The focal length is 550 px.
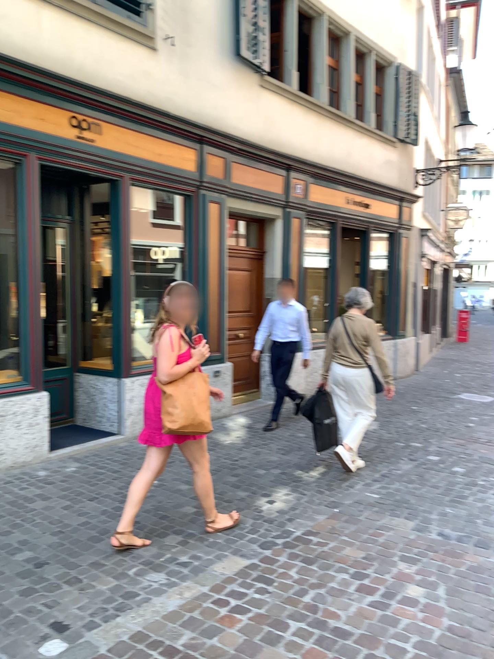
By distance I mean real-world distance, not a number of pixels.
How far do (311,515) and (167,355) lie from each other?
1.61 m

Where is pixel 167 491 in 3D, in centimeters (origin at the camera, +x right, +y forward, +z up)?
(-63, 431, -128)

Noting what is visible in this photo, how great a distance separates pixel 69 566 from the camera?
3174 millimetres

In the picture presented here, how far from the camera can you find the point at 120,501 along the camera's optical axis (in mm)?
4090

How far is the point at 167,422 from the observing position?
329cm

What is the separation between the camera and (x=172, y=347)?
3391mm

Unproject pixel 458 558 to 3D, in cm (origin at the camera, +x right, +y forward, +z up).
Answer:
(125, 329, -138)

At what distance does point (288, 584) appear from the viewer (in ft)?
9.80

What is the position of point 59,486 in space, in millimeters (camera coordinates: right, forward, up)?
(-1489, 4340, -1252)

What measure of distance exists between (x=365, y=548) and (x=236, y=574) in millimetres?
849

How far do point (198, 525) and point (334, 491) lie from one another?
1236mm

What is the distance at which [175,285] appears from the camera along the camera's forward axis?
11.3 ft

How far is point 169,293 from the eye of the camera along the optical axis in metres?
3.48

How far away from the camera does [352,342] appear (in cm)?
487

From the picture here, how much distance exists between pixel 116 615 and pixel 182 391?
3.97 ft

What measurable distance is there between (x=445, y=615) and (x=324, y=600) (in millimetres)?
591

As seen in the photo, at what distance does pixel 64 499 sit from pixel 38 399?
3.96 ft

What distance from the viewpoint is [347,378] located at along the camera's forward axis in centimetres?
491
